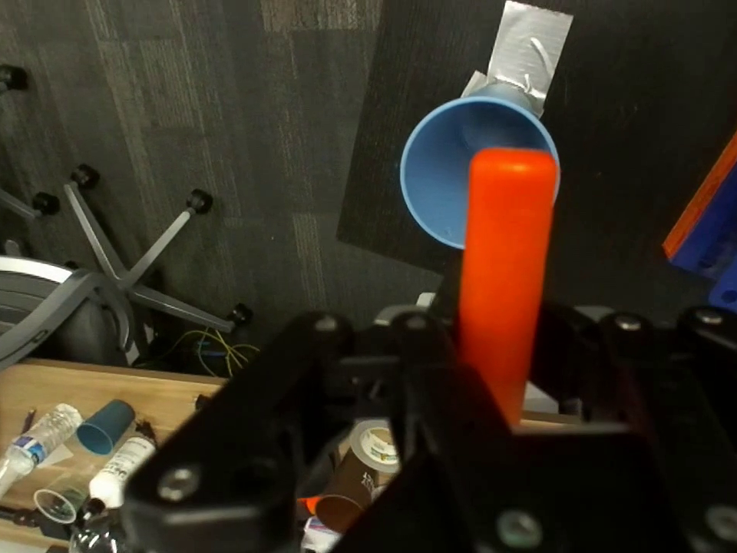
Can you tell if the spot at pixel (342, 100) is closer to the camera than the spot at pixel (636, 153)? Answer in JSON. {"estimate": false}
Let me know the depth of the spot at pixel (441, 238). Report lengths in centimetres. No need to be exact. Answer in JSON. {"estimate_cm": 32}
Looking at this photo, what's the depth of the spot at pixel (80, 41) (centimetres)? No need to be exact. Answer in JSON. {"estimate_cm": 132}
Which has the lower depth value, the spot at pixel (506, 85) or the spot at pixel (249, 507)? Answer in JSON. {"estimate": "spot at pixel (249, 507)"}
